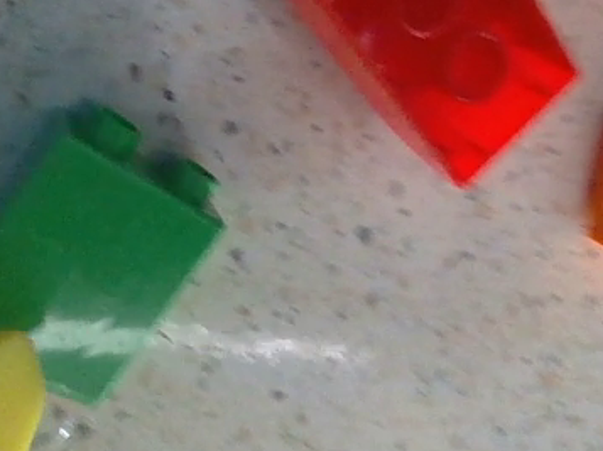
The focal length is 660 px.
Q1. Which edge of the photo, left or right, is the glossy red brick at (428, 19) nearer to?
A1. Right.

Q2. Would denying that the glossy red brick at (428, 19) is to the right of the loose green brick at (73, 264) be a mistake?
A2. Yes.

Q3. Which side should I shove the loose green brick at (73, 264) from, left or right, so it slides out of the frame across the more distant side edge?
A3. Left.

